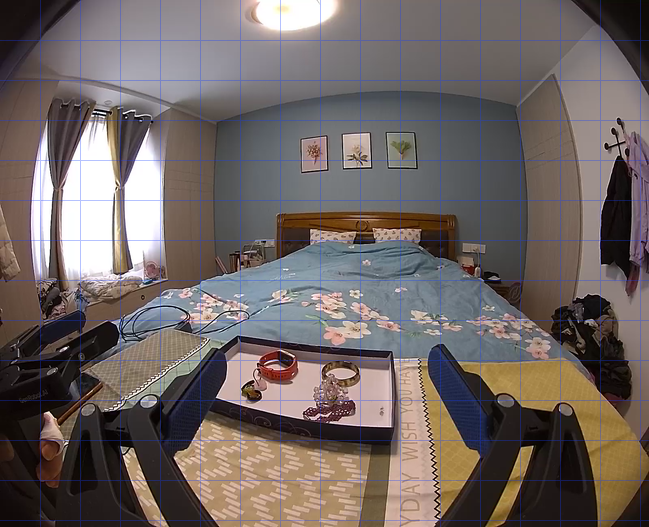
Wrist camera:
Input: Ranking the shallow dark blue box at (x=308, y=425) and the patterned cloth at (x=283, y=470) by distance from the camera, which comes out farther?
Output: The shallow dark blue box.
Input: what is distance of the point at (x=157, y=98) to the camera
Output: 61.9 inches.
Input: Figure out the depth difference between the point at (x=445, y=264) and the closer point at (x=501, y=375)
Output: 58.2 inches.
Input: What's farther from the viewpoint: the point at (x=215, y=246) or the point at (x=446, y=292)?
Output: The point at (x=215, y=246).
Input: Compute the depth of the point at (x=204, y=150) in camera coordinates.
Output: 98.2 inches.
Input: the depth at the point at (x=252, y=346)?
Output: 18.1 inches.
